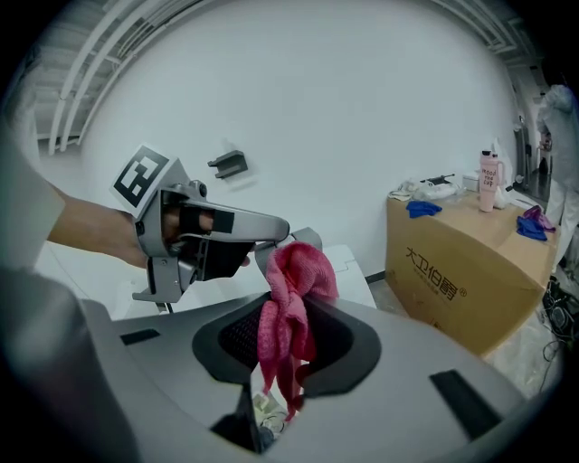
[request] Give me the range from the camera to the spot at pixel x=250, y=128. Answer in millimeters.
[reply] I'd estimate 576 mm.
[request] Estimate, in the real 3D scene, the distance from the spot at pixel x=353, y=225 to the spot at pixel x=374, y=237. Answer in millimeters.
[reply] Just about 180 mm.
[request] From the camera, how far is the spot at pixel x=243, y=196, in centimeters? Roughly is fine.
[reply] Roughly 72 cm.
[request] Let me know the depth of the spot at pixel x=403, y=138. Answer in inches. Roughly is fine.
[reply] I'd estimate 22 in.
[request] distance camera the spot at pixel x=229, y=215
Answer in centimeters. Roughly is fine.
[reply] 12 cm.
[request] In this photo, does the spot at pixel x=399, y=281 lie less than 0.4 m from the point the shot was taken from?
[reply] No
